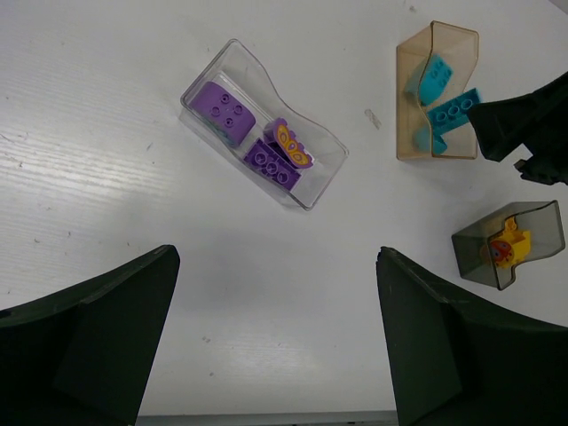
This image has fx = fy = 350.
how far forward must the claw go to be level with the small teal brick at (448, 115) That'd be 27.7 cm.
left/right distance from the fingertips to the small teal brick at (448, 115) Something like 20.1 cm right.
